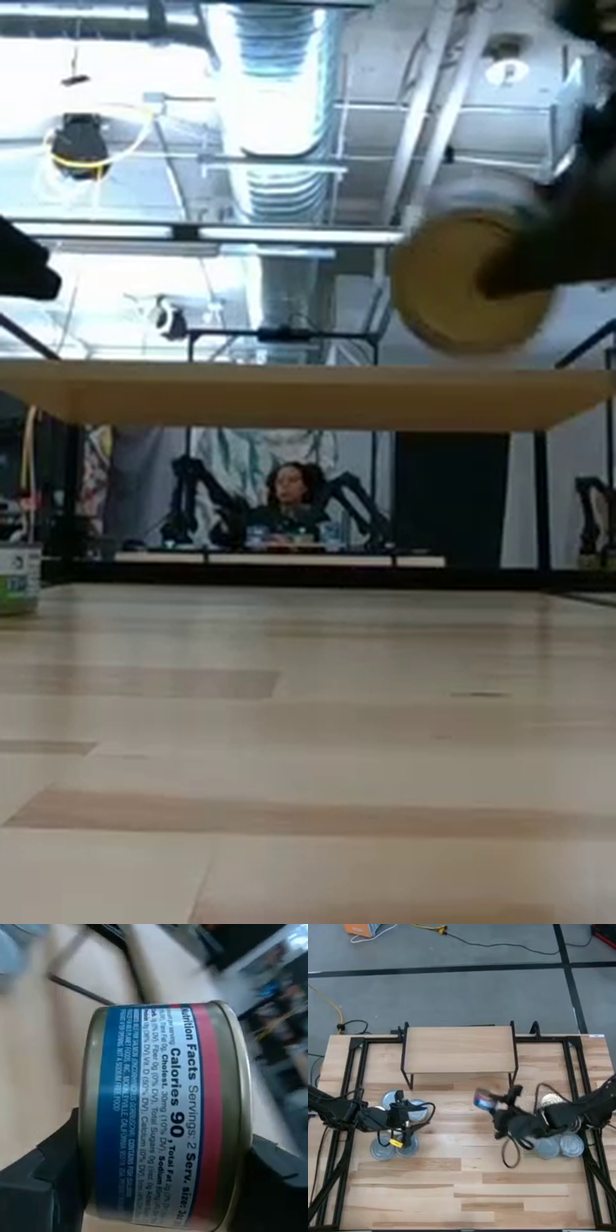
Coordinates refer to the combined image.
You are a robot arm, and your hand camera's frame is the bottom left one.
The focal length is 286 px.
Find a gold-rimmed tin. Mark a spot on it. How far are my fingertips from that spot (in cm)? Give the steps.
Where the fingertips would meet: at (148, 1124), depth: about 10.9 cm
Gold-rimmed tin: at (164, 1113), depth: about 7.8 cm
Ahead = object depth - fingertip depth = 7.8 - 10.9 = -3.1 cm
Right of the fingertips: about 0.2 cm
Down from the fingertips: about -0.8 cm
Straight-line distance = sqrt(ahead^2 + right^2 + down^2) = sqrt((-3.1)^2 + 0.2^2 + (-0.8)^2) = 3.2 cm
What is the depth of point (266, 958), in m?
3.344
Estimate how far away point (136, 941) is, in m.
0.295
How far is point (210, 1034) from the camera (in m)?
0.085
